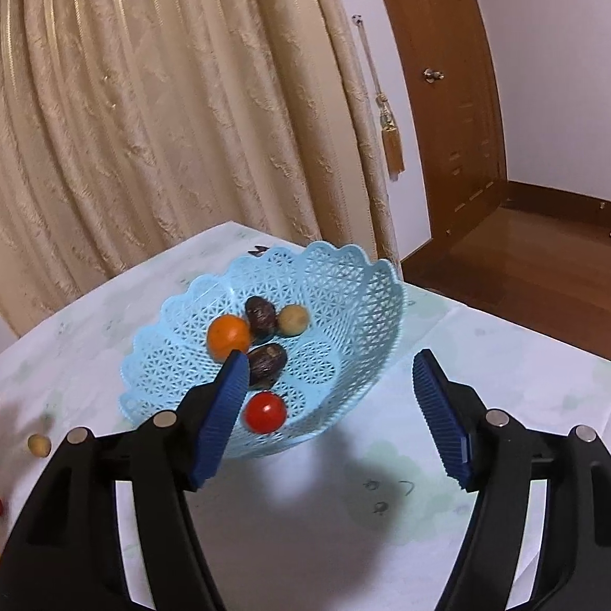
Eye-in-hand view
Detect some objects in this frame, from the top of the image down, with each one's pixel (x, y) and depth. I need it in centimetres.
gold curtain tassel: [390, 134], 114.6 cm
dark brown fruit: [261, 314], 25.2 cm
dark brown fruit: [267, 361], 21.1 cm
red tomato: [265, 413], 17.9 cm

